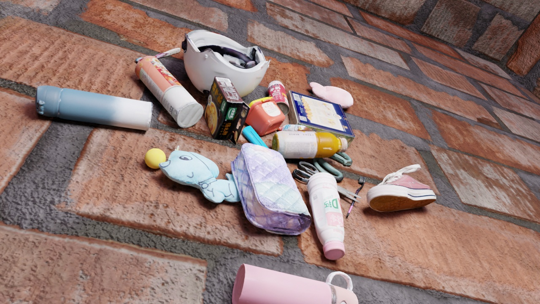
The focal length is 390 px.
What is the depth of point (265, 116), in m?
0.975
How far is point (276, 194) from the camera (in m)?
0.758
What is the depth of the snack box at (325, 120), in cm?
115.4
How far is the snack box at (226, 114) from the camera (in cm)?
92.7
